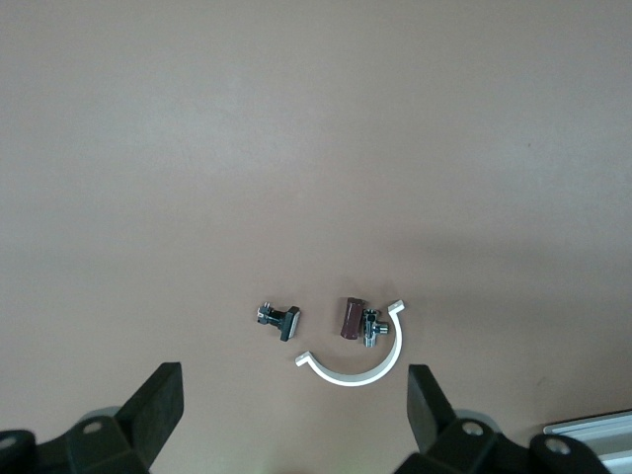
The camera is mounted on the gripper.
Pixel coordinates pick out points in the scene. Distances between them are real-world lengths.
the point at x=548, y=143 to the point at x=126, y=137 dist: 64.9 cm.
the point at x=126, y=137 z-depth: 60.2 cm.
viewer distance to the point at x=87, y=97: 59.5 cm.
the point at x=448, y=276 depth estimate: 60.9 cm.
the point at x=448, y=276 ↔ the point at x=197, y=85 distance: 49.2 cm.
